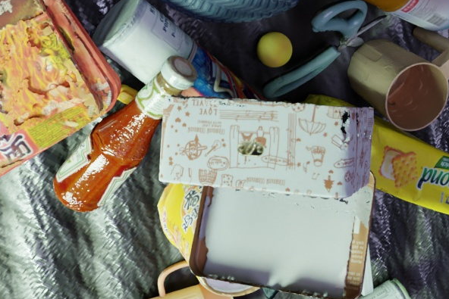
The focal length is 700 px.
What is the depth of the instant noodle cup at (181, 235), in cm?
79.5
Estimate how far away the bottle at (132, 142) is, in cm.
69.8
